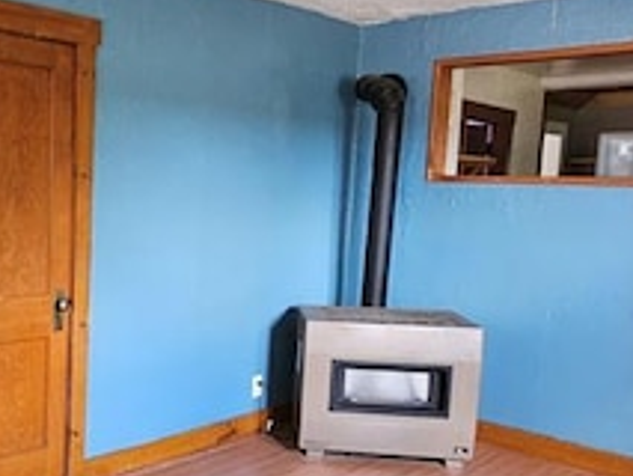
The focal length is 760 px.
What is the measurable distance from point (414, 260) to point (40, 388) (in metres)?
2.51

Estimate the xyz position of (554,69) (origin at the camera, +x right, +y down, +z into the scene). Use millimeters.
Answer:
(1550, -1172, 6153)

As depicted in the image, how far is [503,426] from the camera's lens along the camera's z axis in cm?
456

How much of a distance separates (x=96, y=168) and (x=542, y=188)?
2.41 meters

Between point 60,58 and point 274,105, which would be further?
point 274,105

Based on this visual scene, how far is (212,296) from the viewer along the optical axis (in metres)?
3.89

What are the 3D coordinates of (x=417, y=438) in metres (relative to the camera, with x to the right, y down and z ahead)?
(0.45, 1.01, 4.05)

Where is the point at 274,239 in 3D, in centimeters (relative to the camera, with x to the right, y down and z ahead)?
(-26, 1, 432)

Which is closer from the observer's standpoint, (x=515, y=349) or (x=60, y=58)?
(x=60, y=58)

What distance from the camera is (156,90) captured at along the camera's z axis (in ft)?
11.3

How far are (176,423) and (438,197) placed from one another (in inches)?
79.8

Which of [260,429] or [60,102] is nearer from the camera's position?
[60,102]

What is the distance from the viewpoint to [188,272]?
3.72 m

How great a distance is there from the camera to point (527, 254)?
4.51m

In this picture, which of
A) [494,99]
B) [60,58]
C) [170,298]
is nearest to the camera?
[60,58]

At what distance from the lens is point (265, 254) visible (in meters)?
4.26

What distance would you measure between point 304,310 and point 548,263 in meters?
1.27

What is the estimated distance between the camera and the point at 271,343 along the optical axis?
4391mm

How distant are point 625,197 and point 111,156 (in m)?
2.51

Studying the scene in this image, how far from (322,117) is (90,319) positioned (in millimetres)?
1983

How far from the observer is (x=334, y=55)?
15.2 ft

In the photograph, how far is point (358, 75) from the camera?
484 centimetres

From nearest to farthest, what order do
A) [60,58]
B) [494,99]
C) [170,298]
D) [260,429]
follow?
[60,58] < [170,298] < [260,429] < [494,99]
